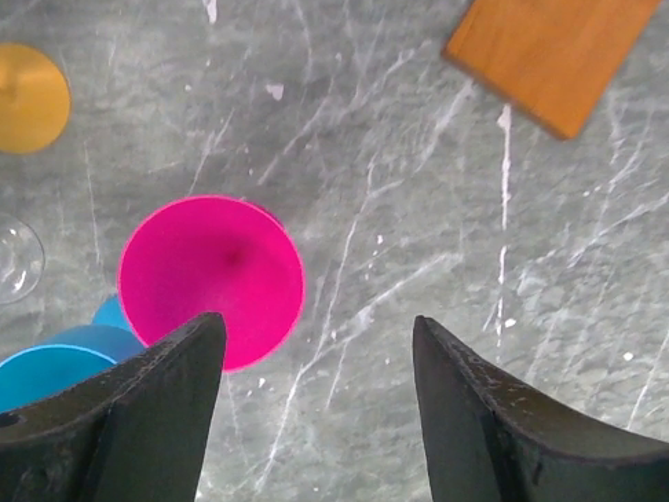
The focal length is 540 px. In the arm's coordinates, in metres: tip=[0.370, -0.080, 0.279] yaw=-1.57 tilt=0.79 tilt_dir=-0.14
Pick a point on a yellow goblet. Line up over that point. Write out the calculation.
Yellow goblet: pixel (30, 88)
Spot straight below the gripper: (301, 254)
Error right in the picture ≈ -0.189 m
Error up in the picture ≈ 0.120 m
Picture right, in the arm's axes = (cos(yaw), sin(yaw)) = (cos(-1.57), sin(-1.57)) = (0.001, -1.000)
Picture up, in the arm's axes = (-sin(yaw), cos(yaw)) = (1.000, 0.001)
Move = error right × picture right + error up × picture up = -0.189 × (0.001, -1.000) + 0.120 × (1.000, 0.001) = (0.120, 0.189) m
Goal = tip + move = (0.370, -0.080) + (0.120, 0.189) = (0.490, 0.109) m
Distance to move = √(0.120² + 0.189²) = 0.224 m
Lined up already (within 0.02 m)? 0.224 ≥ 0.02, so no
